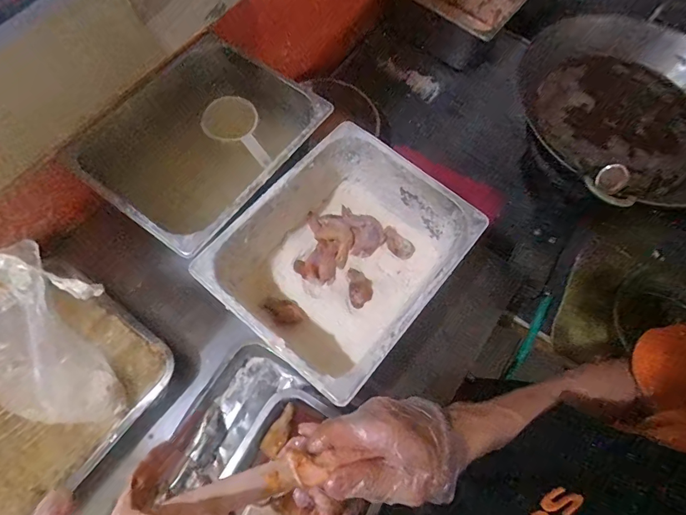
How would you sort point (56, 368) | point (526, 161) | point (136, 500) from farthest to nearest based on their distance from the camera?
point (526, 161) → point (56, 368) → point (136, 500)

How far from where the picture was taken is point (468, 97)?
0.891 meters

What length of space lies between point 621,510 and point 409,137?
3.074ft

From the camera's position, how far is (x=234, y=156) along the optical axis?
2.225 ft

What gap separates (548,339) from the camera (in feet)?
2.753

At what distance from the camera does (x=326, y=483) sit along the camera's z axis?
290mm

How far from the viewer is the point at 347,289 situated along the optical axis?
64.5 cm

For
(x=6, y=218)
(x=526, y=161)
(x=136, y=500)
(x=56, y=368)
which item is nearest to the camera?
(x=136, y=500)

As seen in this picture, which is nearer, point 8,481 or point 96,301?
point 8,481

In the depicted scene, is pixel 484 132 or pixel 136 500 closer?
pixel 136 500

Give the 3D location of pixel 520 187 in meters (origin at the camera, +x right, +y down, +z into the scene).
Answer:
(0.420, -0.166, 0.957)

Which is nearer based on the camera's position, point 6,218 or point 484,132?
point 6,218

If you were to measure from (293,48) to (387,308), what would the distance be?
62.1 cm

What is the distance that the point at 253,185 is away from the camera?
56.9 cm

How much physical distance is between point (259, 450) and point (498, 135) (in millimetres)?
781

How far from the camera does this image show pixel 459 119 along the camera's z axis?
961 millimetres

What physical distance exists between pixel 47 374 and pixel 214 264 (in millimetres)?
217

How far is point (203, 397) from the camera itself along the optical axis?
0.566 m

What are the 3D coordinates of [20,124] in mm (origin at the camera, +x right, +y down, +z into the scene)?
(-408, -169, 511)

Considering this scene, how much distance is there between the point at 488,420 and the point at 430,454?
0.073m

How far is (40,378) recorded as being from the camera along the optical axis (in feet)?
1.489

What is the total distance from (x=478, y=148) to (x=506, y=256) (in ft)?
0.942

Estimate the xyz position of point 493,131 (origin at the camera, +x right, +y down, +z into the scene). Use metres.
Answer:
(0.335, -0.279, 0.899)
